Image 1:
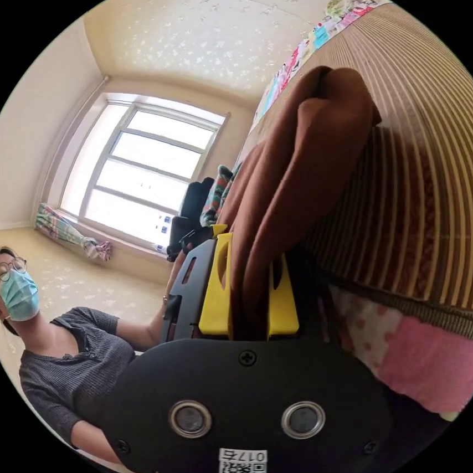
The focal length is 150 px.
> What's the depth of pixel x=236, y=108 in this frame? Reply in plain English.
Close to 4.8 feet.
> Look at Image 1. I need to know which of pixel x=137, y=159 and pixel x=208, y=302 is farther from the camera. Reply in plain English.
I'd go with pixel x=137, y=159.
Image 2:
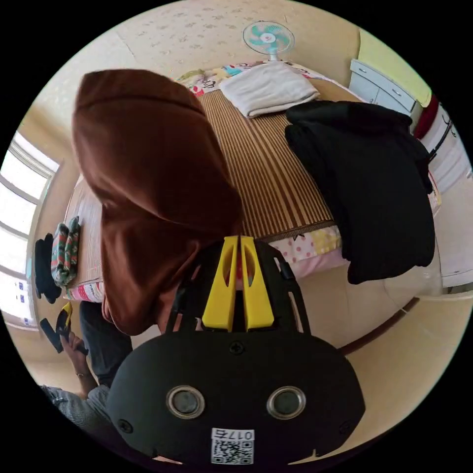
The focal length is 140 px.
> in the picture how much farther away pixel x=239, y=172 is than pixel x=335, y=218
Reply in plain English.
Close to 0.2 feet.
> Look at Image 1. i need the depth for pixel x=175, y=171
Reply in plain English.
About 5.2 feet from the camera.
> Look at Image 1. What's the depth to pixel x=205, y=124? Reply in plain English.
About 5.2 feet from the camera.
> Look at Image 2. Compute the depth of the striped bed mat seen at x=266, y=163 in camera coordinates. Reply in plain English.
It's 0.8 feet away.
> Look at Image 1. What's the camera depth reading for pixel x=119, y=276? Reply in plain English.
The camera is 4.1 feet from pixel x=119, y=276.
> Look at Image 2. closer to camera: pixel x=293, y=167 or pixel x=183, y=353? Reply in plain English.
The nearer one is pixel x=183, y=353.
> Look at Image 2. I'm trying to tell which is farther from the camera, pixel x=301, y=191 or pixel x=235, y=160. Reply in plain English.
It's pixel x=235, y=160.
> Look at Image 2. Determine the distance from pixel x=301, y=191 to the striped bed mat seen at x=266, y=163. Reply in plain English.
They're about 0.3 feet apart.
